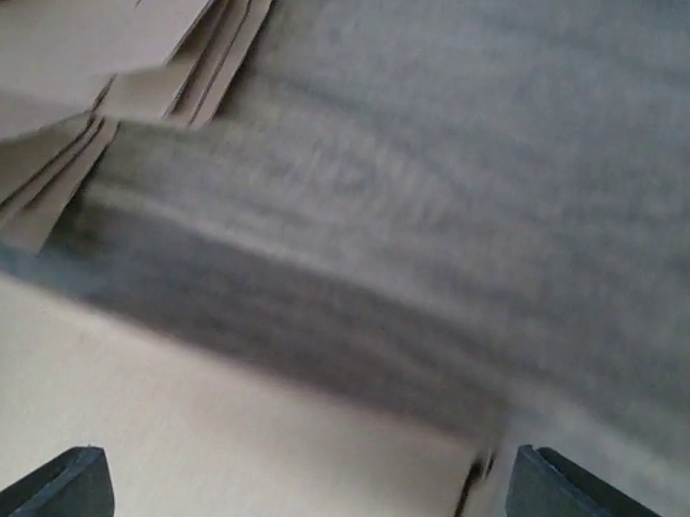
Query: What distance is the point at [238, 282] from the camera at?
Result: Estimated at 21 centimeters.
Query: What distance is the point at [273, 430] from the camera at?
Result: Estimated at 14 centimeters.
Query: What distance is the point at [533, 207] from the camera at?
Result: Estimated at 19 centimeters.
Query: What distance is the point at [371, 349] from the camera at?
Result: Estimated at 19 centimeters.
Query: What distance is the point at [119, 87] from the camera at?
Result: Estimated at 23 centimeters.
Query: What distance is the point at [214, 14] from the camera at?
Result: Estimated at 22 centimeters.
